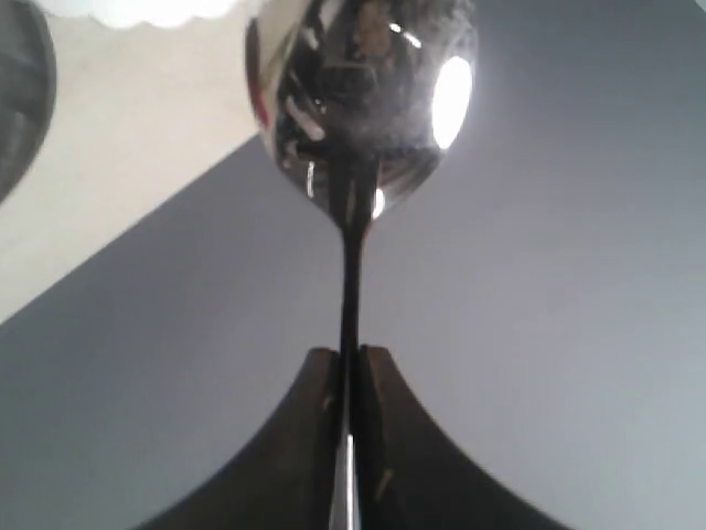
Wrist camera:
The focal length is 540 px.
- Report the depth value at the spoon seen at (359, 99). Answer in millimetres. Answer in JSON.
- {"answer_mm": 101}
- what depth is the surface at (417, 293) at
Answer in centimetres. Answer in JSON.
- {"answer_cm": 65.7}
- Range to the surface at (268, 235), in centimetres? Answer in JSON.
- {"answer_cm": 65.3}
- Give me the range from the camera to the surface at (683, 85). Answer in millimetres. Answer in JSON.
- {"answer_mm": 706}
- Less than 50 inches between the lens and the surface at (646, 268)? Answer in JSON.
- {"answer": true}
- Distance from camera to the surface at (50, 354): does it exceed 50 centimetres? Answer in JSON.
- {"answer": true}
